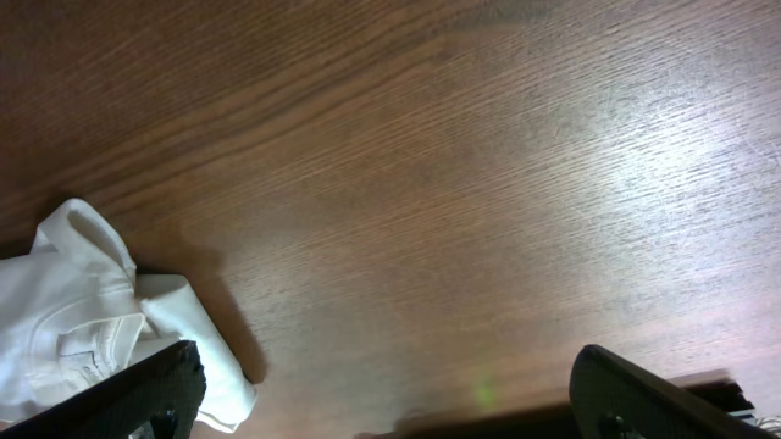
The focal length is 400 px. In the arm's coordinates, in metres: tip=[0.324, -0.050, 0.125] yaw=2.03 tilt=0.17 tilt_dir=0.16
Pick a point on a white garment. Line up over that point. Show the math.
White garment: pixel (77, 333)
Where the gripper would land: (401, 142)
Error right in the image ≈ -0.205 m
Error up in the image ≈ -0.121 m
Image right, in the arm's axes = (cos(yaw), sin(yaw)) = (cos(2.03), sin(2.03)) = (-0.443, 0.896)
Image up, in the arm's axes = (-sin(yaw), cos(yaw)) = (-0.896, -0.443)
Move = error right × image right + error up × image up = -0.205 × (-0.443, 0.896) + (-0.121) × (-0.896, -0.443) = (0.199, -0.130) m
Goal = tip + move = (0.324, -0.050) + (0.199, -0.130) = (0.523, -0.180) m
Length of the move = √(0.199² + (-0.130)²) = 0.238 m
Already lined up (within 0.02 m)? 0.238 ≥ 0.02, so no
